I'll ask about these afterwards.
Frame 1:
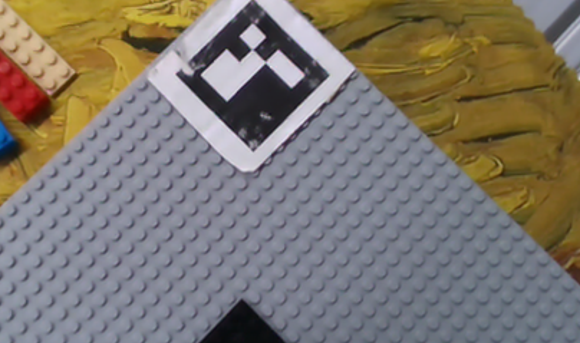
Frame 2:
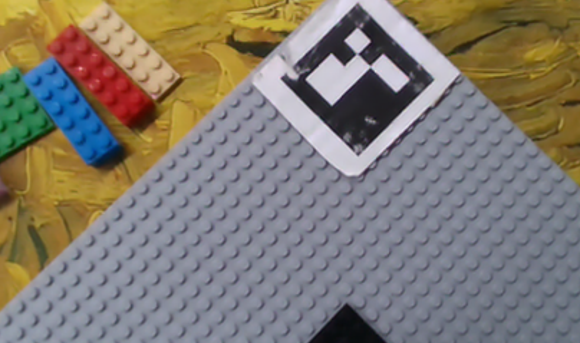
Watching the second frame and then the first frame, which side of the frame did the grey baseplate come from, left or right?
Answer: Right
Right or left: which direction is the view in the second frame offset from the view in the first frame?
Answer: Left
